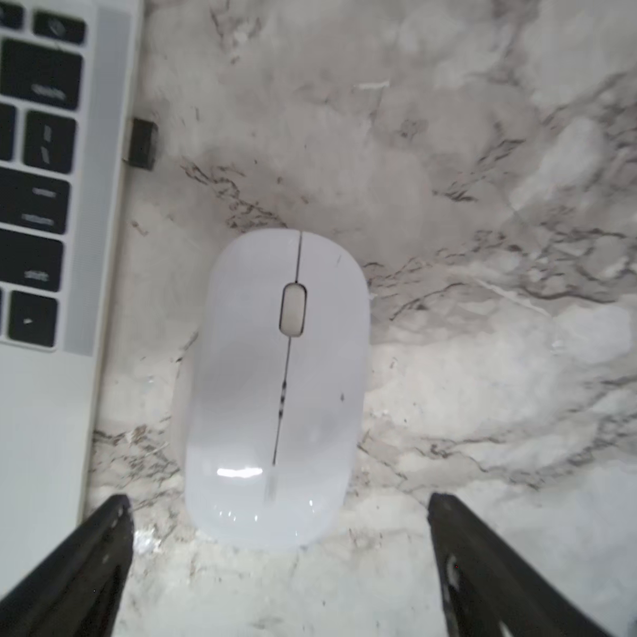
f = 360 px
To get my fingers lined up with the white computer mouse at 282,346, which way and how far do I move sideways? Answer: Right: 0.2 centimetres
Please estimate how far the white computer mouse at 282,346 lies ahead of the gripper tips along its pointing axis. Answer: 3.5 centimetres
